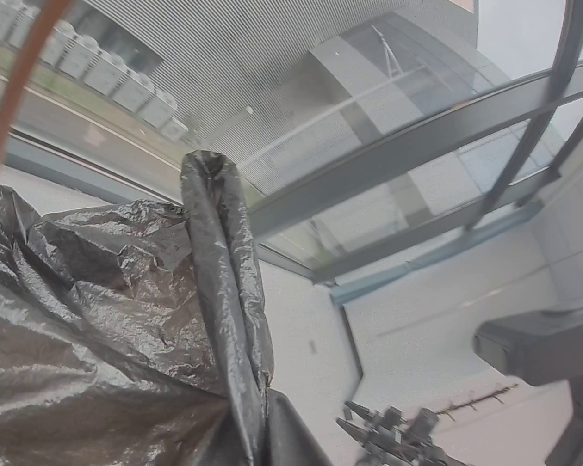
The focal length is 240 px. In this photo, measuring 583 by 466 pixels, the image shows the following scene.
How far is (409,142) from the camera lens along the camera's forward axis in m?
0.888

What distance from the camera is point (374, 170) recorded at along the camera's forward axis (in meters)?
0.943

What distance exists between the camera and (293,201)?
105.6 centimetres

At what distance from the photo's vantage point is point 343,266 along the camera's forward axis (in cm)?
235.0

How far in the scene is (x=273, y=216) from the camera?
3.585ft

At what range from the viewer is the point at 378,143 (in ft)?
2.997

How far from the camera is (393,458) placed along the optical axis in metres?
0.383

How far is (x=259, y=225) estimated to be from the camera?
1.111 meters
